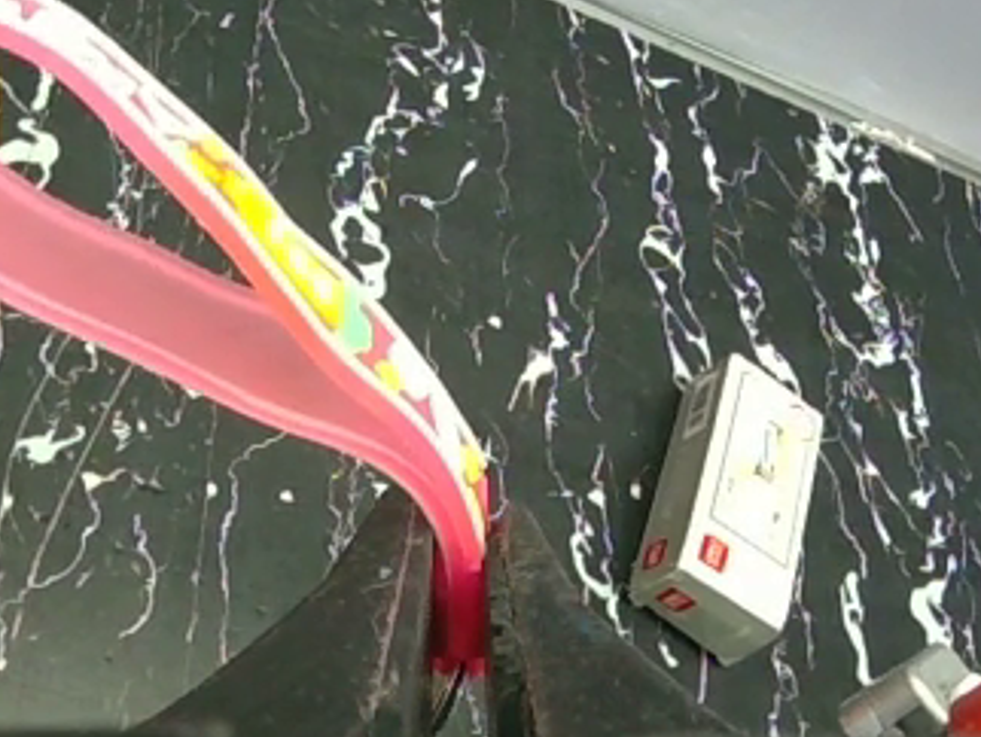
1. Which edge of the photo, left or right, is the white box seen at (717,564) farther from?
left
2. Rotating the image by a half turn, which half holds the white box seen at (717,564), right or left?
left
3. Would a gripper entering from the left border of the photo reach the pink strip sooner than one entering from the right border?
yes
